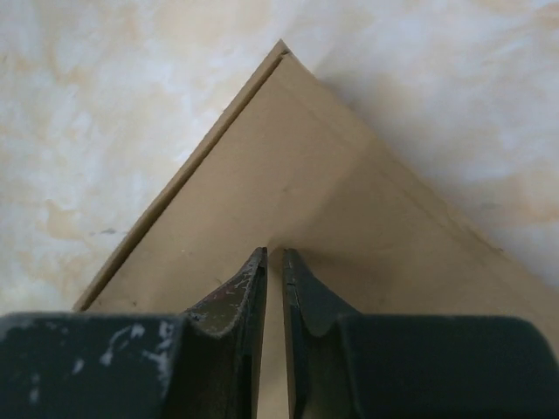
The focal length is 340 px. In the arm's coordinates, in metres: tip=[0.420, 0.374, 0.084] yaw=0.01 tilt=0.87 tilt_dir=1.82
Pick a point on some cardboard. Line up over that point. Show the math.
Cardboard: at (349, 219)
Spot straight below the gripper: (274, 256)
Offset right in the image ≈ 0.032 m
Offset up in the image ≈ 0.018 m
Image right, in the arm's axes = (cos(yaw), sin(yaw)) = (cos(0.01), sin(0.01)) = (1.000, 0.010)
Image up, in the arm's axes = (-sin(yaw), cos(yaw)) = (-0.010, 1.000)
Move = offset right × image right + offset up × image up = 0.032 × (1.000, 0.010) + 0.018 × (-0.010, 1.000) = (0.032, 0.018) m
Target = tip + move = (0.420, 0.374) + (0.032, 0.018) = (0.452, 0.392) m
Distance to move = √(0.032² + 0.018²) = 0.037 m
Lined up already (within 0.02 m)? 0.037 ≥ 0.02, so no
